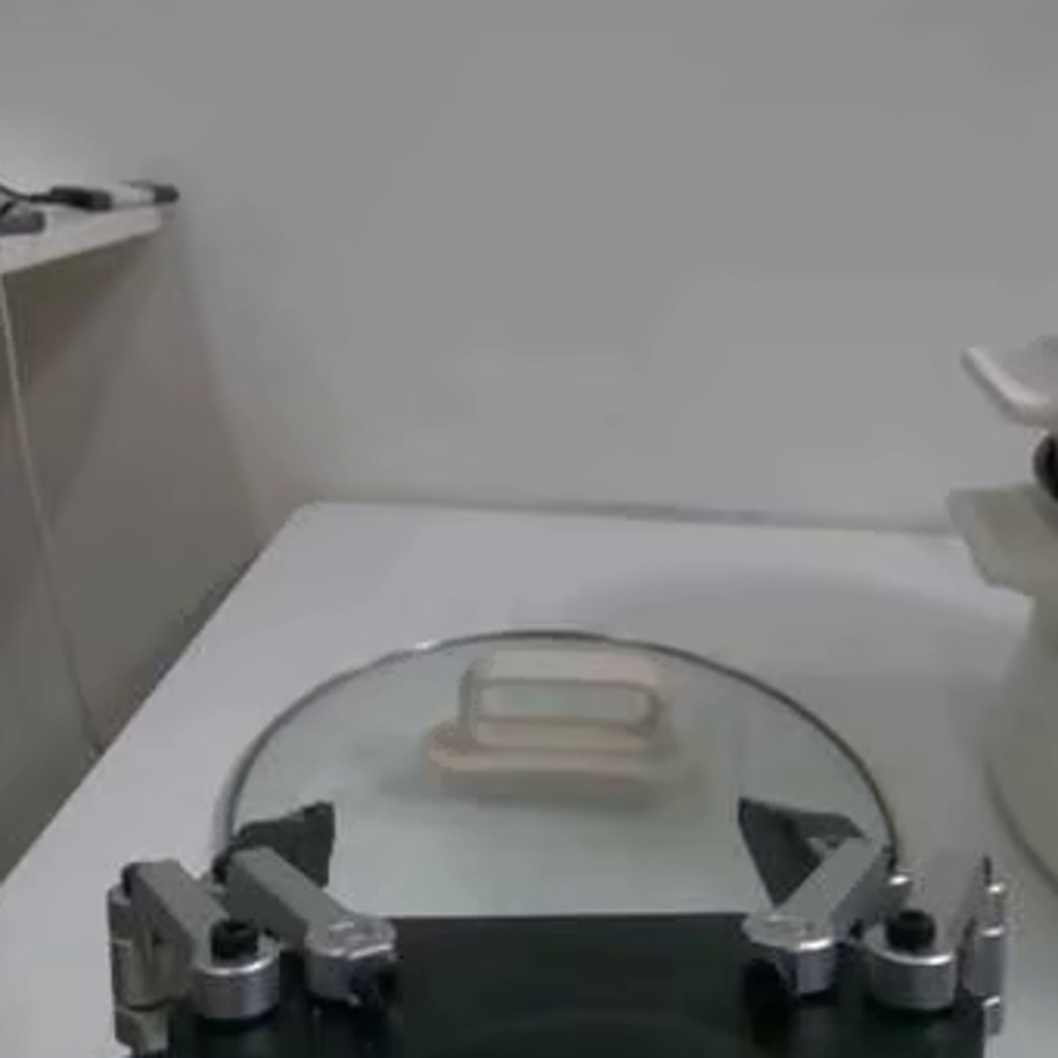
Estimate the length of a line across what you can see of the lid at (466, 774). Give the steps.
Real size ≈ 28.3 cm
Edge pixels: (240, 774), (867, 774)
Apparent size = 867 - 240 = 627 px
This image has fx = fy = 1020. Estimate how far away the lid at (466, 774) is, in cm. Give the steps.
Depth = focal length * real size / apparent size = 1020 * 28.3 / 627 = 46.0 cm
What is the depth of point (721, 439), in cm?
71.3
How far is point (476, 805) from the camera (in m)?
0.438
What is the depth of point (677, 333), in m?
0.689
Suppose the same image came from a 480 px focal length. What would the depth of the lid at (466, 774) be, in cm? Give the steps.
Depth = focal length * real size / apparent size = 480 * 28.3 / 627 = 21.7 cm
